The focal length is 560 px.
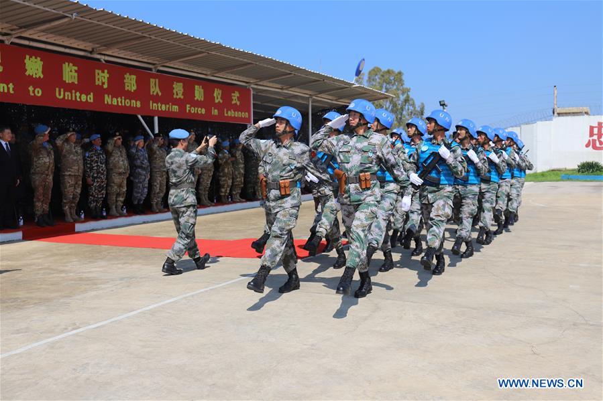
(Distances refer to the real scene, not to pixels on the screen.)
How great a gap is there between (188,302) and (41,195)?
22.1 feet

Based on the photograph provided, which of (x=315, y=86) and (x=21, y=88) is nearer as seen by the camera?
(x=21, y=88)

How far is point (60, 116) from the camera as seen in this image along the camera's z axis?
12.5 m

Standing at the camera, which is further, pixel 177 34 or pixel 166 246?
pixel 177 34

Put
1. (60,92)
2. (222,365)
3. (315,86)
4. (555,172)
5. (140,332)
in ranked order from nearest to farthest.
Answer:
(222,365), (140,332), (60,92), (315,86), (555,172)

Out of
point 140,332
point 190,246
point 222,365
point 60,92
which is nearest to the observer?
point 222,365

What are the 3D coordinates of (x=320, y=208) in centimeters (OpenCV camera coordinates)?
(29, 12, 841)

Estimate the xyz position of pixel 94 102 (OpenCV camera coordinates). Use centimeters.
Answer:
(-433, -206, 1167)

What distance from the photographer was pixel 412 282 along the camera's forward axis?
6.41 metres

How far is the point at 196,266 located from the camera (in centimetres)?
734

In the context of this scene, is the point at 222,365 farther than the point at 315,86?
No

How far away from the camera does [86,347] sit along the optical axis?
4172 millimetres

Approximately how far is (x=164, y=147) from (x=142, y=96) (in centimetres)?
144

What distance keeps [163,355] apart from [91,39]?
9199mm

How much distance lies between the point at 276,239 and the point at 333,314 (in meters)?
0.95

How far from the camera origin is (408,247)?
865 cm

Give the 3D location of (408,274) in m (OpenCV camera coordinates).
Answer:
(1.33, 0.92, 6.95)

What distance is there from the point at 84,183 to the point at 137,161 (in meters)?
1.27

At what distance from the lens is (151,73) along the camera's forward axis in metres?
13.2

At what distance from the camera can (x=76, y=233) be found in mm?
10984

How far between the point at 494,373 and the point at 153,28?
9.42 meters

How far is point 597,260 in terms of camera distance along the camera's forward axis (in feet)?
25.8

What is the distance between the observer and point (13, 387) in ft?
11.3
